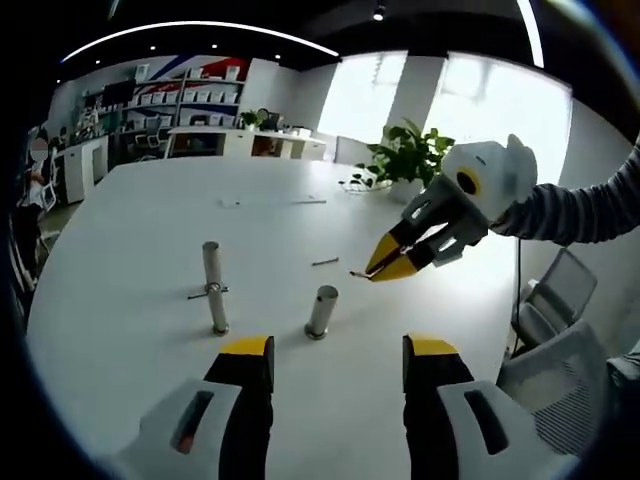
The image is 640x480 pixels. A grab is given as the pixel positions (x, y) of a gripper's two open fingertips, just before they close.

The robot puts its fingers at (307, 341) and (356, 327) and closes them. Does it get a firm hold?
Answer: No

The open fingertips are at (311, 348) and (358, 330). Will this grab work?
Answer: No

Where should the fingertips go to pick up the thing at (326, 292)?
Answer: [[302, 306], [341, 319]]

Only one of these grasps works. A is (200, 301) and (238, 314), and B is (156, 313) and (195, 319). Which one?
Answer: A

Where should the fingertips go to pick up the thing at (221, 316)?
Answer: [[196, 304], [239, 315]]

